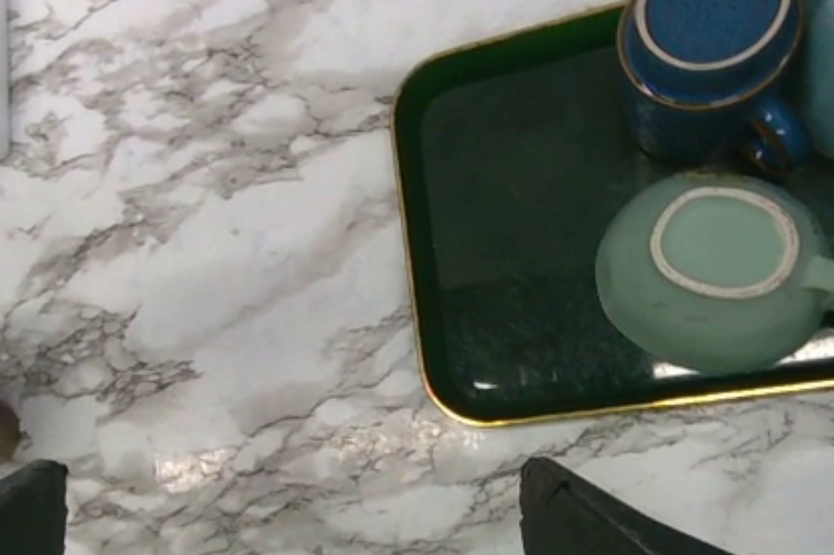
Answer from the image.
remaining gripper advance to the green tray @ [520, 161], in cm?
24.4
From the fingertips, how far forward (along the gripper axis) is the dark-blue mug @ [710, 27], in cm?
19.3
How far left or right should I steer the arm to line up with the dark-blue mug @ [710, 27], in cm? Positive means right.
14.7
how far till the fingertips are even with the pale green mug @ [720, 277]
Measure in cm.
13.2
Need to know: does aligning with the green tray require a leftward move of the jaws? Answer yes or no.
No
